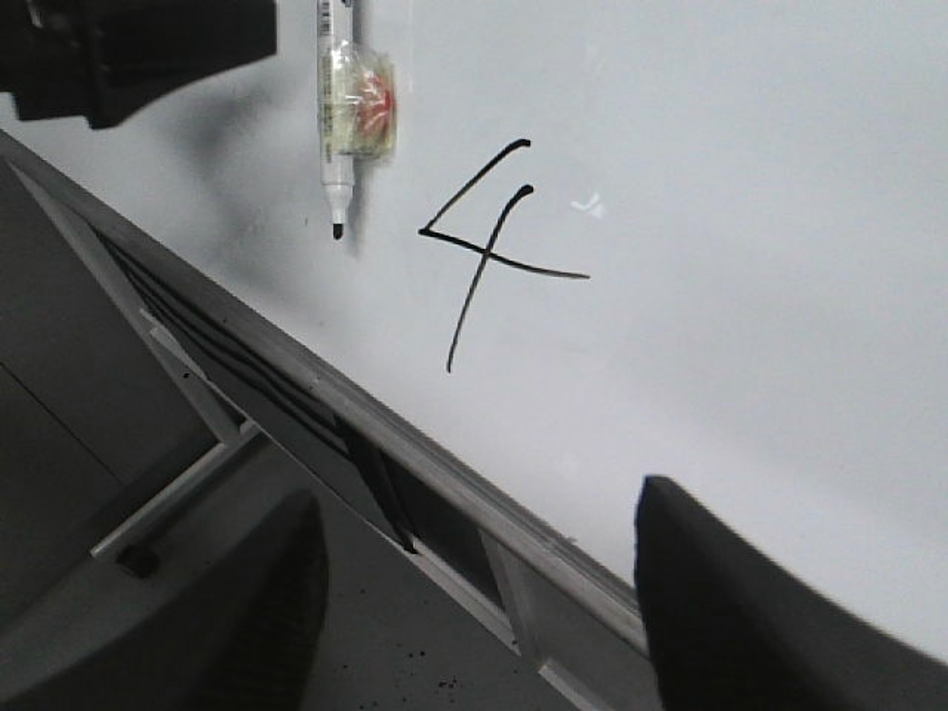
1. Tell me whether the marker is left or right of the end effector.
Left
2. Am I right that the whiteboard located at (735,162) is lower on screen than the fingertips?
Nope
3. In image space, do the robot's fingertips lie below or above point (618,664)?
Above
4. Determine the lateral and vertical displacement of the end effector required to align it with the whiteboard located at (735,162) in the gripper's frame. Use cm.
8.6 cm to the right, 4.1 cm up
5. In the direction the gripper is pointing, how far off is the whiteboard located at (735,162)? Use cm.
14.8 cm
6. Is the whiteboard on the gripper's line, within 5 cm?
Nope
